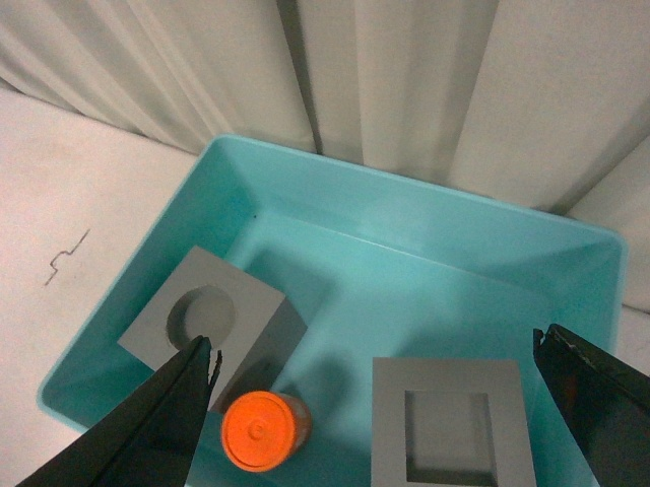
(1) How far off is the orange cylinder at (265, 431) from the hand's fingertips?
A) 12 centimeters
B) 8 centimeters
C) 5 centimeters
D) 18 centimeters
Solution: D
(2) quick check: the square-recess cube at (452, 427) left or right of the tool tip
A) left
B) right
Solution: B
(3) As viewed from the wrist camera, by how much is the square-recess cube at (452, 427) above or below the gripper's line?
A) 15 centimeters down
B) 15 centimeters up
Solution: A
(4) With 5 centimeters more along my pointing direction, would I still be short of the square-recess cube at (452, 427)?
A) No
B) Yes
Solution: B
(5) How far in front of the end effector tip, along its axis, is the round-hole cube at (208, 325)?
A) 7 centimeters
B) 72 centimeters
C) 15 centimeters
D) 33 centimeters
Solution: C
